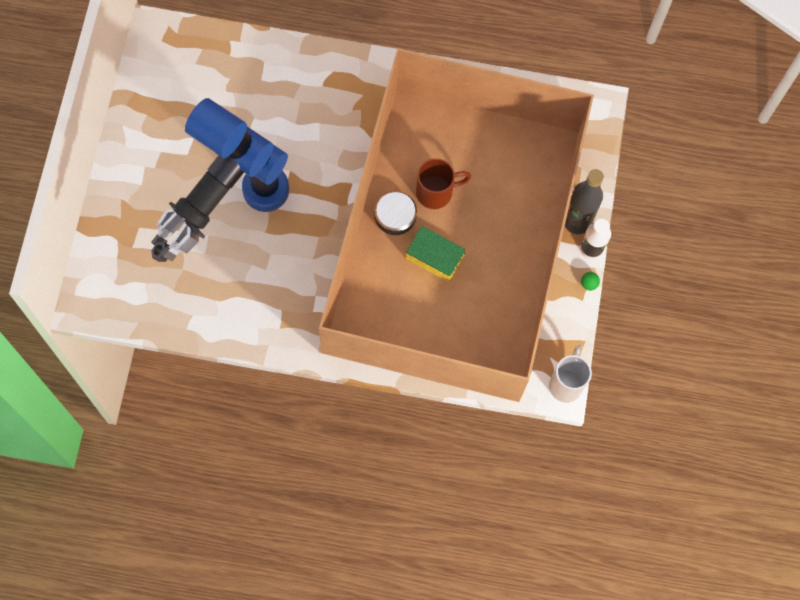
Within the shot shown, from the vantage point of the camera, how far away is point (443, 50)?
386.2 cm

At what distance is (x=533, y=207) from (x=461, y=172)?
6.92 inches

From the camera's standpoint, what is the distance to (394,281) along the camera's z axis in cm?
280.0

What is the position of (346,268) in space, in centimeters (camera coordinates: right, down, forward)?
(-10.7, -6.3, 279.5)

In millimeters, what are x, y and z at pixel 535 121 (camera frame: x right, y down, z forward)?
(283, -372, 2916)

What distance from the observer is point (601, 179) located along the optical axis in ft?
8.639

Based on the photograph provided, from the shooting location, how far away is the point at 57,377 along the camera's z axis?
3546 mm

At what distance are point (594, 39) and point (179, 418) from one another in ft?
5.058

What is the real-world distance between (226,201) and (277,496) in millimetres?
930

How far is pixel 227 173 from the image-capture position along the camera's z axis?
2471mm

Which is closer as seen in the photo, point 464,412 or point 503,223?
point 503,223

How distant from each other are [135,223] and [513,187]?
30.40 inches

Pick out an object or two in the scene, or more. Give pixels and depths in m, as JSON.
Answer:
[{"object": "sponge", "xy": [435, 253], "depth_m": 2.781}, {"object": "mug", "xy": [437, 183], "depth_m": 2.863}]

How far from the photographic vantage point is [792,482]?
3517 mm

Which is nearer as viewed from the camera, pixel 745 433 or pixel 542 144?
pixel 542 144

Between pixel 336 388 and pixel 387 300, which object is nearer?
pixel 387 300

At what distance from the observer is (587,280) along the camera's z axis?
277.7 cm

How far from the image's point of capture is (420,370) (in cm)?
269.1
